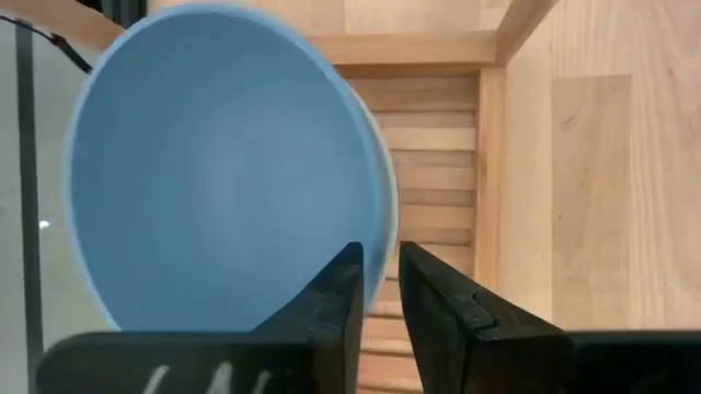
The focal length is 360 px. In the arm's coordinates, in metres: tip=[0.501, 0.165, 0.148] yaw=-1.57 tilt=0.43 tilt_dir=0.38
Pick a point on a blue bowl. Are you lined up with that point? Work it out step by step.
Blue bowl: pixel (219, 175)
Spot straight below the gripper: (389, 257)
Gap right in the picture ≈ -0.091 m
Gap up in the picture ≈ 0.036 m
Picture right, in the arm's axes = (cos(yaw), sin(yaw)) = (cos(-1.57), sin(-1.57)) = (0.001, -1.000)
Picture up, in the arm's axes = (-sin(yaw), cos(yaw)) = (1.000, 0.001)
Move = gap right · picture right + gap up · picture up = -0.091 · (0.001, -1.000) + 0.036 · (1.000, 0.001) = (0.036, 0.091) m
Goal = tip + move = (0.501, 0.165) + (0.036, 0.091) = (0.537, 0.256) m
Distance to move = √(0.036² + 0.091²) = 0.098 m
Lined up (within 0.02 m)? 0.098 ≥ 0.02, so no
